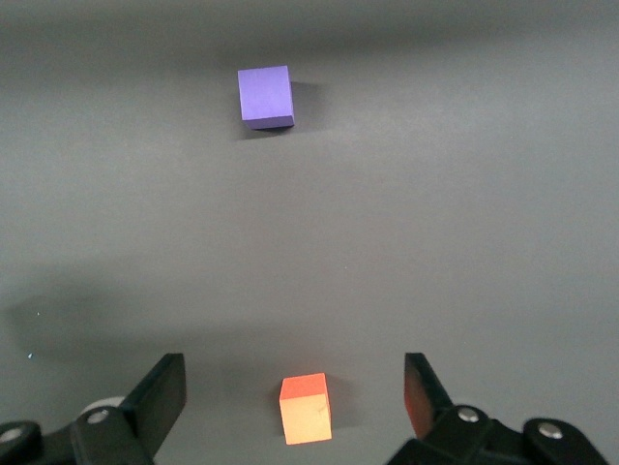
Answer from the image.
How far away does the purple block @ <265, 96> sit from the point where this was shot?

44.6 centimeters

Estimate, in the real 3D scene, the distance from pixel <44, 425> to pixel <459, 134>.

73.5 centimeters

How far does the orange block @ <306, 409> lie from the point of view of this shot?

48.7 centimeters

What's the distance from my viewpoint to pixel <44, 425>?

55.2 centimeters

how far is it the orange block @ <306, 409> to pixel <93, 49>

56.0 centimeters

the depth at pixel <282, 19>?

49.7 centimeters

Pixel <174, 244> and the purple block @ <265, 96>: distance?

24.0 centimeters

